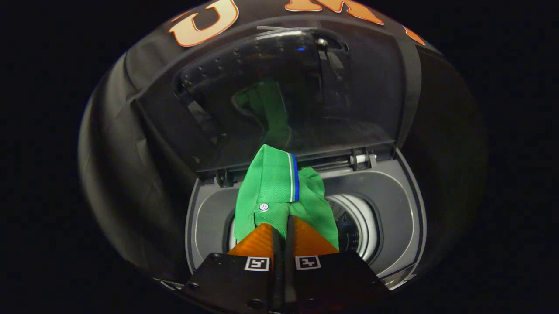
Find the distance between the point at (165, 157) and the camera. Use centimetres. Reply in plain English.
Measured from the camera, the point at (165, 157) is 48.1 cm away.
